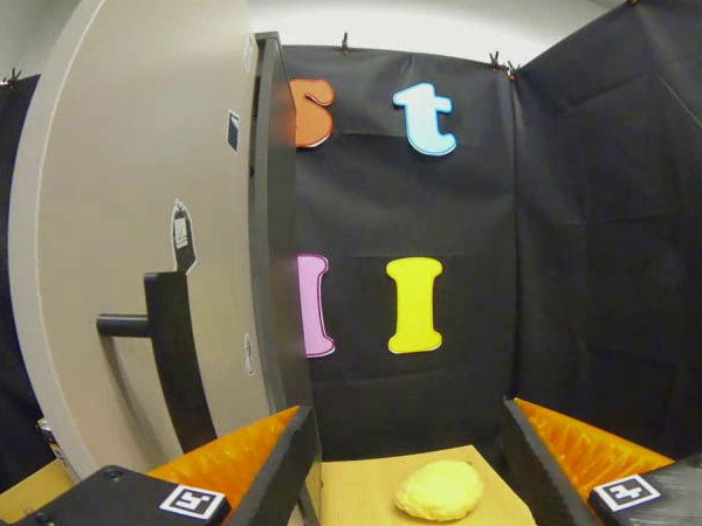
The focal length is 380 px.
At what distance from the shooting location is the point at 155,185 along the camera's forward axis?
2.23 inches

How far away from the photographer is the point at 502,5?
1.174 ft

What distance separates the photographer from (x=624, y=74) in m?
0.159

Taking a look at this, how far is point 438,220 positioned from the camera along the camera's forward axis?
0.967ft

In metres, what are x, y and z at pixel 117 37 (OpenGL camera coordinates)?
(-0.036, 0.035, -0.037)

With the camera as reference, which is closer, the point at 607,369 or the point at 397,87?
the point at 607,369

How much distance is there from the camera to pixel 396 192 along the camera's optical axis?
0.955 ft

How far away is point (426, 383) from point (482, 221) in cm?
16.2

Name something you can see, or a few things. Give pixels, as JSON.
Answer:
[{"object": "open door", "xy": [142, 195]}]

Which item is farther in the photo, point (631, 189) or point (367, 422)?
point (367, 422)

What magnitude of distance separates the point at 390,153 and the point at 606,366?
245 millimetres

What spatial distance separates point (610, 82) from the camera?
17.5 centimetres

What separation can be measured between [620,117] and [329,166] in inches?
8.54

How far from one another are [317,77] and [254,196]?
23.5 cm

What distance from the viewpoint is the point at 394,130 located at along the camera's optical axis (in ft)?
0.962

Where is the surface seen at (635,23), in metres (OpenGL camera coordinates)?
(0.166, 0.163, -0.130)

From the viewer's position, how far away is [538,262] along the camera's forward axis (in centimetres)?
27.3

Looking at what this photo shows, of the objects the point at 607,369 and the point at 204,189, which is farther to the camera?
the point at 607,369
